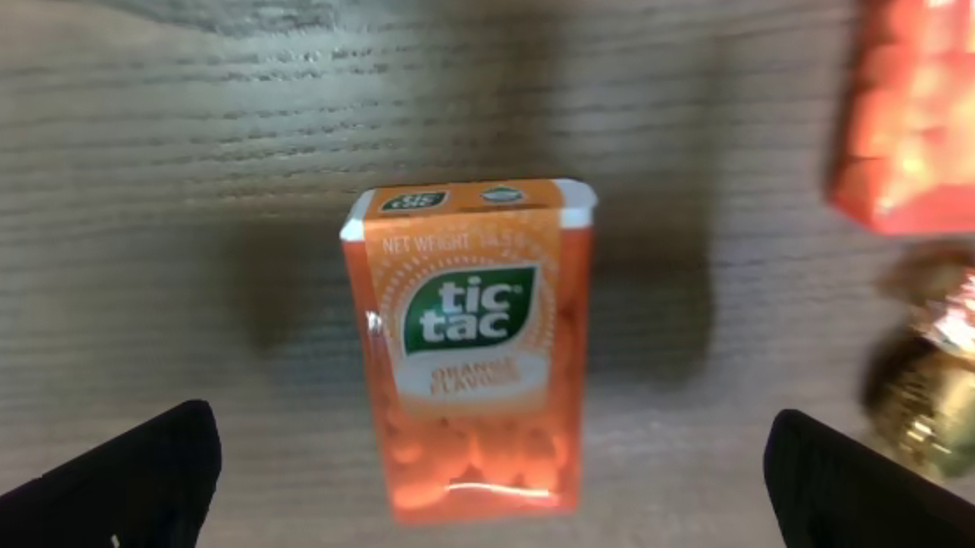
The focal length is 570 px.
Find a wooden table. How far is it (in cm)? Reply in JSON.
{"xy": [141, 180], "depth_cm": 9.5}
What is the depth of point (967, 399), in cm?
10.3
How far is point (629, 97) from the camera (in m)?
0.092
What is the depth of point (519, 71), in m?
0.090
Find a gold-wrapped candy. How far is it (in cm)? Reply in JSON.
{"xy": [940, 362], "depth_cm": 10.5}
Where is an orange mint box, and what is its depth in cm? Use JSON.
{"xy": [473, 346], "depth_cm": 9.1}
